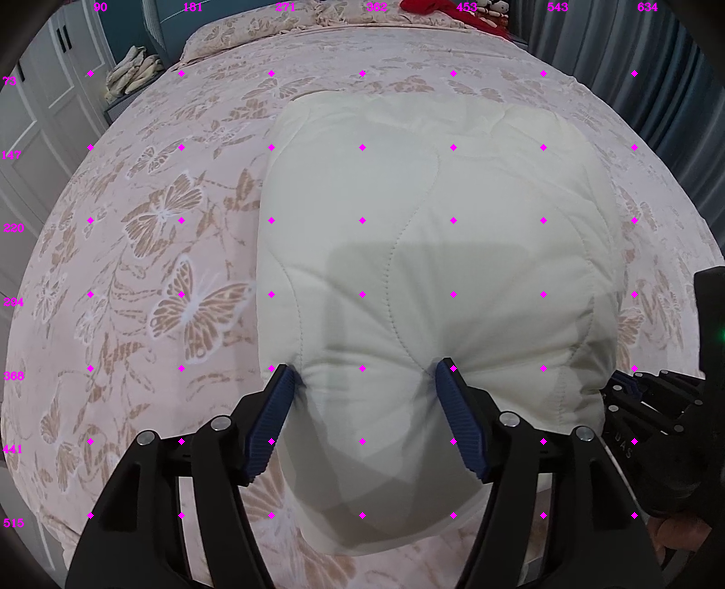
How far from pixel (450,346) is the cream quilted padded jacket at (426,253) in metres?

0.042 m

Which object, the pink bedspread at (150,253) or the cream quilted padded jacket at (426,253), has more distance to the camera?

The pink bedspread

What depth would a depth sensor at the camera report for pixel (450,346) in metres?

0.115 m

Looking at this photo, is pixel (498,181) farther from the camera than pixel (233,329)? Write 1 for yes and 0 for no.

0

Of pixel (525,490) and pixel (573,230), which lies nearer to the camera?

Pixel (525,490)

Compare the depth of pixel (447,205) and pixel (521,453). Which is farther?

Pixel (447,205)

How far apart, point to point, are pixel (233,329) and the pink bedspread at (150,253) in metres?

0.161 m

